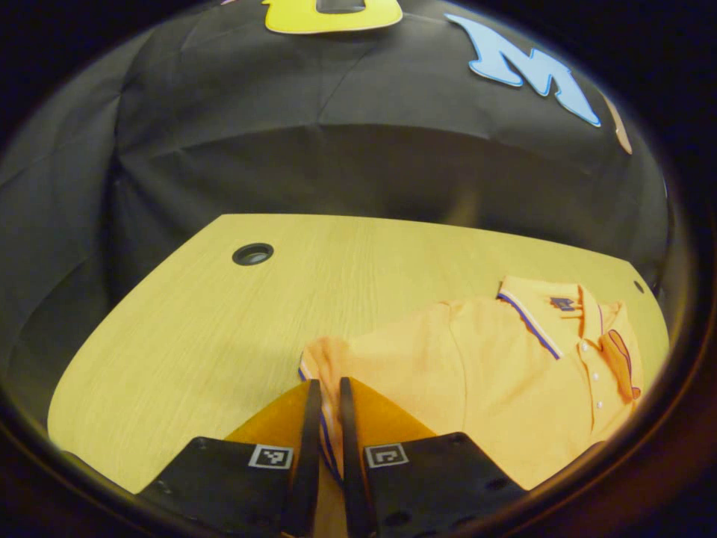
the spot at (293, 285) observed depth	24.5 cm
the spot at (404, 253) observed depth	31.6 cm
the spot at (454, 119) distance to camera	31.4 cm
the spot at (156, 320) range from camera	17.5 cm
the spot at (382, 252) z distance from camera	31.6 cm
camera range to the spot at (413, 175)	38.3 cm
